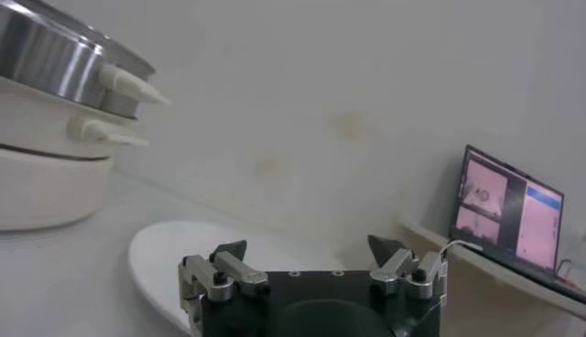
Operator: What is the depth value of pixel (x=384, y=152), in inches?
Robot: approx. 30.8 in
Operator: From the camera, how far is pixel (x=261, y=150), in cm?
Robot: approx. 72.8 cm
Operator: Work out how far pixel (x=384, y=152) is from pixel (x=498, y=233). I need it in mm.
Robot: approx. 362 mm
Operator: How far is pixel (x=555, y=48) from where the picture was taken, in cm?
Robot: approx. 81.4 cm
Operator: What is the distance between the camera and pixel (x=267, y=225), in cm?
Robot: approx. 75.4 cm
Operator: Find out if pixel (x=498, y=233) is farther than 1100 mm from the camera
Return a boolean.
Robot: false
